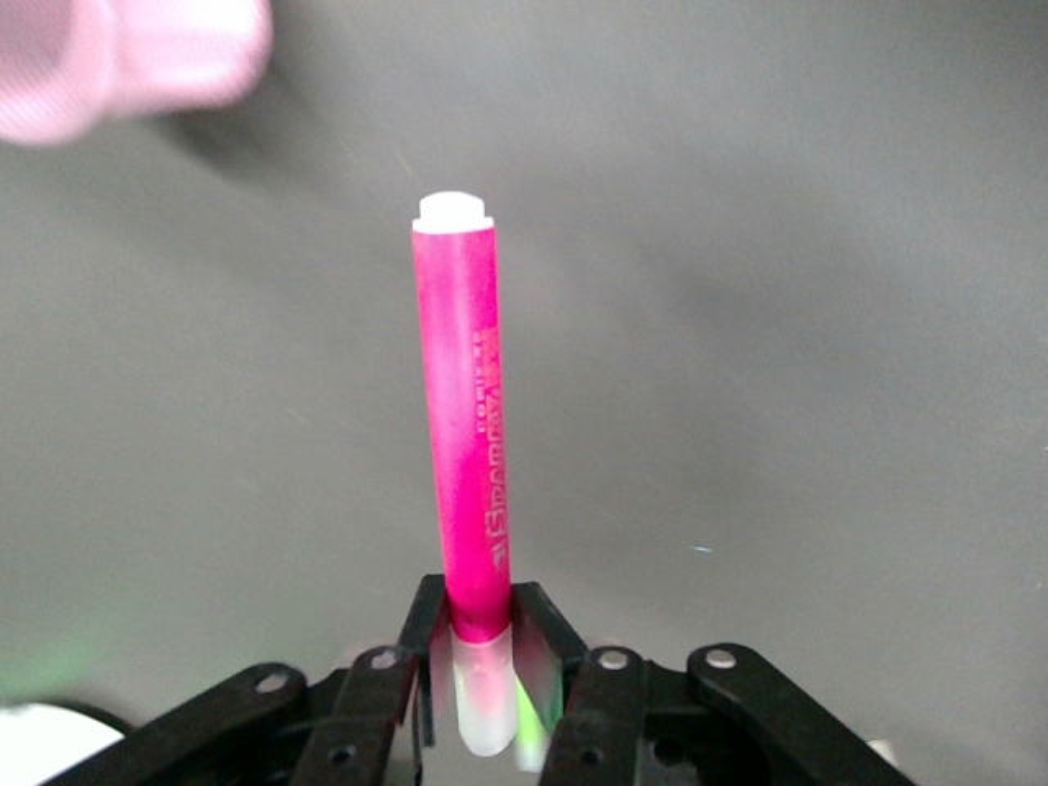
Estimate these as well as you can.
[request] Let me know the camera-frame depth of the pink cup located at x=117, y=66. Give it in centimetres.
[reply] roughly 24.5 centimetres
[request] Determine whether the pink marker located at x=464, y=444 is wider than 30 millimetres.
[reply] no
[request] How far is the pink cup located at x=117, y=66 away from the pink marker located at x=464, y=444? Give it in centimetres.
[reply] roughly 23.8 centimetres
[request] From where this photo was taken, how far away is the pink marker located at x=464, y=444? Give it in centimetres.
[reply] roughly 12.2 centimetres
